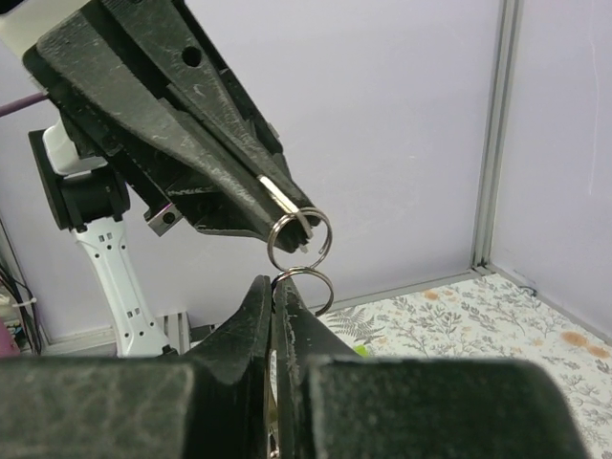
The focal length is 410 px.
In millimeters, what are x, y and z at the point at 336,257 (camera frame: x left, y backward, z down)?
(-67, -951, 64)

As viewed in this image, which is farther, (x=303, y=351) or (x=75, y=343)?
(x=75, y=343)

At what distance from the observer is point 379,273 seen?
100.5 centimetres

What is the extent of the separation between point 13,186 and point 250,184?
2.429 feet

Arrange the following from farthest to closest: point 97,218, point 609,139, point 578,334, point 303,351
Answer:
point 578,334 > point 609,139 > point 97,218 > point 303,351

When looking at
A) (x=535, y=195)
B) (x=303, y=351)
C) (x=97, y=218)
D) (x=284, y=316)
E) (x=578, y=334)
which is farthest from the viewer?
(x=535, y=195)

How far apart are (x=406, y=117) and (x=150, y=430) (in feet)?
2.979

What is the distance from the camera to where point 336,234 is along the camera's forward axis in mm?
929

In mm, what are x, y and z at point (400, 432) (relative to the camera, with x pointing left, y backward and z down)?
(-7, -30, 15)

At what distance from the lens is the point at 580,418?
0.606 m

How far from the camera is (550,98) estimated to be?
808 millimetres

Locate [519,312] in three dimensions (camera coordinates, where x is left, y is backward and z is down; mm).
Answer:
(-420, -840, 163)

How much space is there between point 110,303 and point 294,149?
0.462 m

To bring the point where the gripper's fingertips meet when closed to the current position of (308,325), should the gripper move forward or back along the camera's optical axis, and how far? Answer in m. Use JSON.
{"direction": "back", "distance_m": 0.052}

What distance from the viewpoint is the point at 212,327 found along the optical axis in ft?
2.878

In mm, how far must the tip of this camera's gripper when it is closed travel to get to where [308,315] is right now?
46

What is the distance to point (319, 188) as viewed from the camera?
34.46 inches

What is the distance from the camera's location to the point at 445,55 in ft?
2.792

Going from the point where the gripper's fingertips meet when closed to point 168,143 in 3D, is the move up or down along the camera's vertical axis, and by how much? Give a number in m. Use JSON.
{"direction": "up", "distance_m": 0.051}

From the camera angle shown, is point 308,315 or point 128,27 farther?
point 128,27

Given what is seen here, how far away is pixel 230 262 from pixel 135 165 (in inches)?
27.60

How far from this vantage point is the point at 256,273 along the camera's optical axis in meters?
0.903

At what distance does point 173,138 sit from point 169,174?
3.6cm

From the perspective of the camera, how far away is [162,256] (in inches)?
32.50

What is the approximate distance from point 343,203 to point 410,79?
0.922 feet

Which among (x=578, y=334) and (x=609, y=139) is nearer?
(x=609, y=139)

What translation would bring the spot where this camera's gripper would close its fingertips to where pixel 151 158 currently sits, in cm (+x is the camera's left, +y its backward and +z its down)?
(5.6, -2.7, -5.1)
